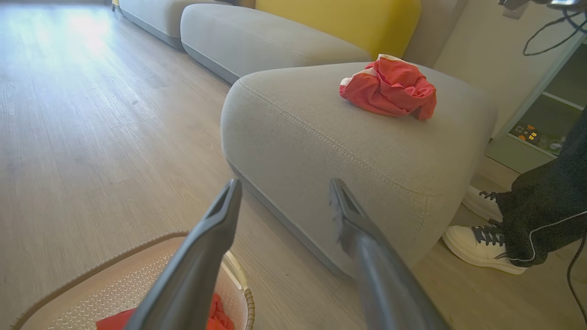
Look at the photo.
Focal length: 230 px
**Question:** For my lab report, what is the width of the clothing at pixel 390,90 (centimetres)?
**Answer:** 17.7cm.

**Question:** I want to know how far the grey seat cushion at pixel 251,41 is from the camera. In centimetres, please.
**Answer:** 105.5cm.

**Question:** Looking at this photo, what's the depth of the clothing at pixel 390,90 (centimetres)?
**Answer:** 43.0cm.

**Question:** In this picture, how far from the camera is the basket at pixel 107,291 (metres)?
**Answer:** 0.362m.

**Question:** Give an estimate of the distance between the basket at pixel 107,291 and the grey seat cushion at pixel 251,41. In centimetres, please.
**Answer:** 104.7cm.

